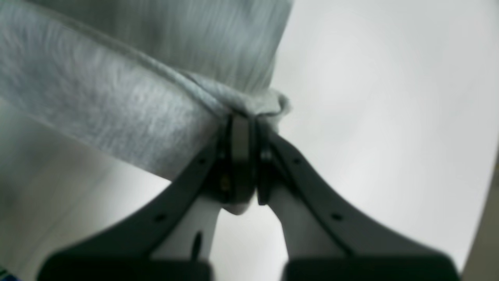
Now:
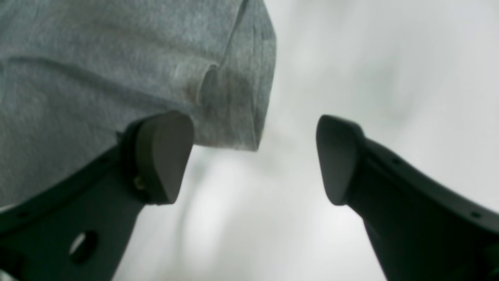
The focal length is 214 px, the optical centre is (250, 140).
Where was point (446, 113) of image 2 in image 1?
[361, 76]
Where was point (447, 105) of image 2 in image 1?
[361, 71]
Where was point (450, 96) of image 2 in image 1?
[363, 66]
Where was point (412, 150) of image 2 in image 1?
[339, 95]
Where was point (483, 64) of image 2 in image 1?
[384, 51]
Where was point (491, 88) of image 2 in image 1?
[387, 66]
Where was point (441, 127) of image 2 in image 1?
[357, 84]
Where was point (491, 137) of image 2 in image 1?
[384, 96]
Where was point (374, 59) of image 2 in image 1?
[322, 32]
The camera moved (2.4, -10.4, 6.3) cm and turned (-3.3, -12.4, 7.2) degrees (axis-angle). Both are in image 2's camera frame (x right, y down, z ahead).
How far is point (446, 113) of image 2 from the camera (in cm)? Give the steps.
Match in image 1: (361, 76)
Lens distortion: small
Corrected for the turn = (361, 76) rotated by (3.3, 12.4, -7.2) degrees = (420, 32)
Disparity in y = 32 - 113 = -81 px
Pixels from centre = 32 - 140 = -108 px
Depth = (focal length * move down - pixels from centre * move ahead) / disparity = (214 * (-10.4) - (-108) * 6.3) / (-81) = (-2225.6 - (-680.4)) / (-81) = -1545.2 / (-81) = 19.1 cm
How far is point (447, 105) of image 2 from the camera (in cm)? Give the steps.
Match in image 1: (361, 71)
Lens distortion: small
Corrected for the turn = (361, 71) rotated by (3.3, 12.4, -7.2) degrees = (419, 26)
Disparity in y = 26 - 105 = -79 px
Pixels from centre = 26 - 140 = -114 px
Depth = (focal length * move down - pixels from centre * move ahead) / disparity = (214 * (-10.4) - (-114) * 6.3) / (-79) = (-2225.6 - (-718.2)) / (-79) = -1507.4 / (-79) = 19.1 cm
